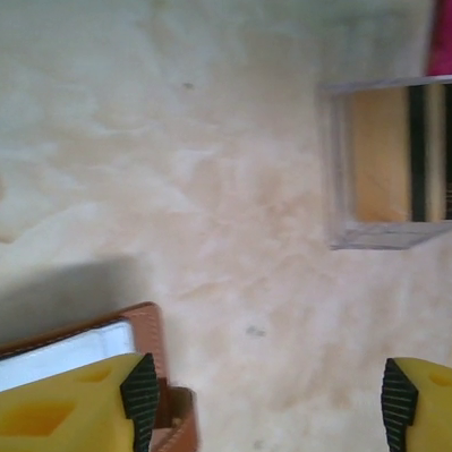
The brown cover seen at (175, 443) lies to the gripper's left.
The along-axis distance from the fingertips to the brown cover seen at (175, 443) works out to 0.038 meters.
